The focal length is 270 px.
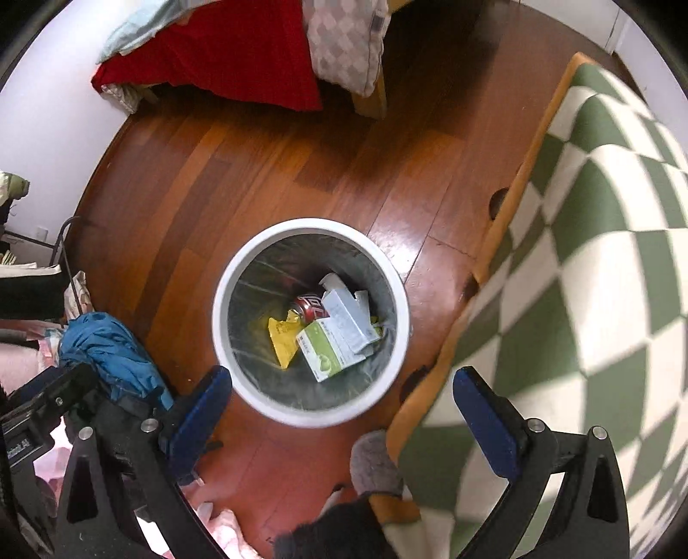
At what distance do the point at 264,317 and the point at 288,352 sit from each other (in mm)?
66

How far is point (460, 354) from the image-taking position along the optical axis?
0.247m

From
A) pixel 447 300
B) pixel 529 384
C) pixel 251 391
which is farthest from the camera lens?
pixel 447 300

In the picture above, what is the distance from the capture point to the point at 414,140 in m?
0.570

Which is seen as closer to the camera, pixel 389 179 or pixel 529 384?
pixel 529 384

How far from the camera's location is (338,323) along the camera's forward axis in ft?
1.300

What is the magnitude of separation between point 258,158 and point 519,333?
29.15 inches

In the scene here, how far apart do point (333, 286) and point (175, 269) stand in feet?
1.732

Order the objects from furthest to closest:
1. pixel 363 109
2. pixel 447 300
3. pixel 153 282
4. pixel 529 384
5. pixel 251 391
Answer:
pixel 153 282 → pixel 363 109 → pixel 447 300 → pixel 251 391 → pixel 529 384

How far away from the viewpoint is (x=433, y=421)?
19.4 centimetres

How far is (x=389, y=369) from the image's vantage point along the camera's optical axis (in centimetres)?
26.0

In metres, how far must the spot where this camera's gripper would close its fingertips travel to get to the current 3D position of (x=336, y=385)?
0.249

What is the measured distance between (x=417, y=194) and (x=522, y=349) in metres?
0.486

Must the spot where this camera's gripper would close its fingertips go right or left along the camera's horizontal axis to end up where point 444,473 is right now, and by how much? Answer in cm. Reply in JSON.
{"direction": "right", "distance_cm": 6.5}

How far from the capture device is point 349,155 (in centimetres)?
59.8

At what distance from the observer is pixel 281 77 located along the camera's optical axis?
46.7cm

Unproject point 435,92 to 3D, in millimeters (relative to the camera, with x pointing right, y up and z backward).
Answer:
(277, 584, -581)

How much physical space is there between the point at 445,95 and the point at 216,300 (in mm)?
790

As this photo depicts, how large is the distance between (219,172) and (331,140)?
0.350m

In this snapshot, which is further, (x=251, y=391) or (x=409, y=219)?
(x=409, y=219)

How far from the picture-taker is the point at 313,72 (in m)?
0.428

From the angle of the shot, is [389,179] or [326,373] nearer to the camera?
[326,373]

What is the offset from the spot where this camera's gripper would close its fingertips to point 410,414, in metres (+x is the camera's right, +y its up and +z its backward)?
(0.065, -0.081, -0.100)

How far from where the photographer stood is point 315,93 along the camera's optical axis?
1.619ft

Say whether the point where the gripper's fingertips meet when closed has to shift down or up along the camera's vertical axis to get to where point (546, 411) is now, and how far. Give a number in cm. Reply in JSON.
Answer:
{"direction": "down", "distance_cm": 2.5}

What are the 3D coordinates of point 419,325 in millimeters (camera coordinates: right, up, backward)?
(157, -67, -515)

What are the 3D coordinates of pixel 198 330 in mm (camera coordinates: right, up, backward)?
(-371, -99, -614)
